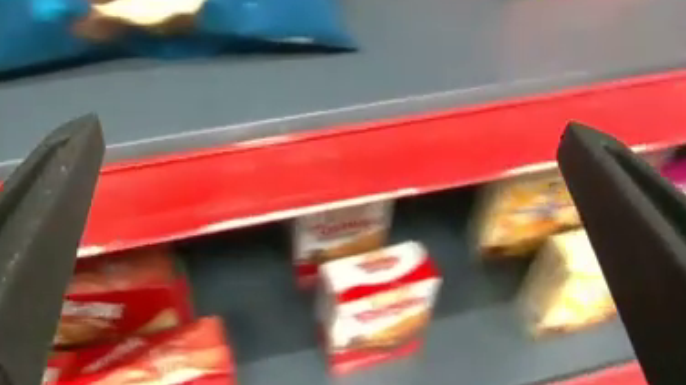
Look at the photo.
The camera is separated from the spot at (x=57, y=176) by 9.9 cm.
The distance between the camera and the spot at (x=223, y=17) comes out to 28.8 cm.
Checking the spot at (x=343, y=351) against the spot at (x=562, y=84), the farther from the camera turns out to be the spot at (x=343, y=351).
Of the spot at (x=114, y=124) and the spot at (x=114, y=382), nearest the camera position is the spot at (x=114, y=124).
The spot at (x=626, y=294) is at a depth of 10.5 cm.
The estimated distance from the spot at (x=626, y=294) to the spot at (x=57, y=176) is 9.9 cm.
